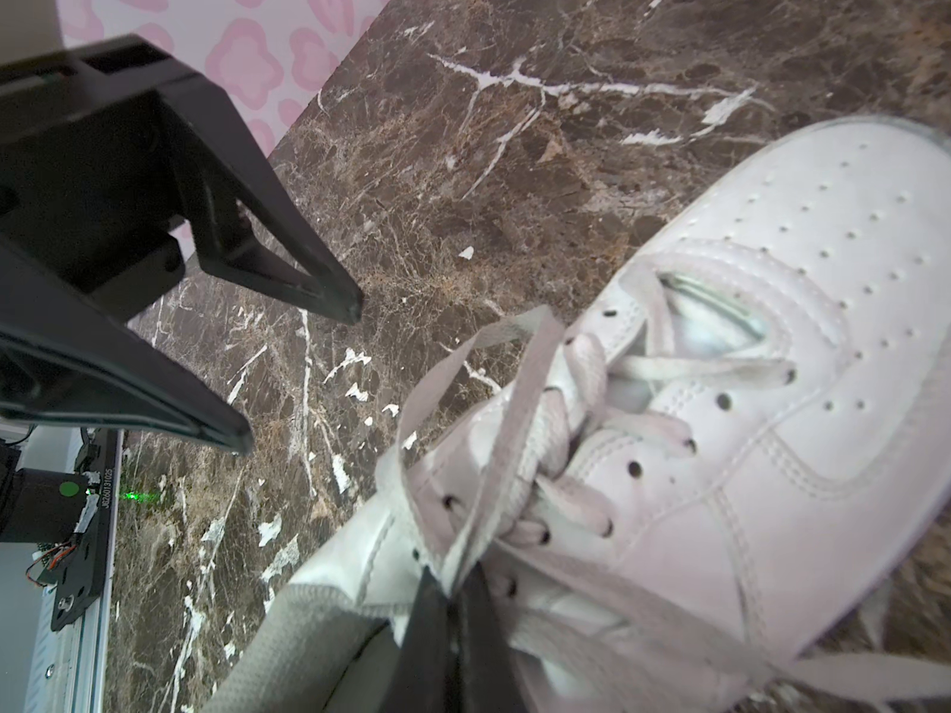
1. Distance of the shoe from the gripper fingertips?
Around 6.9 centimeters
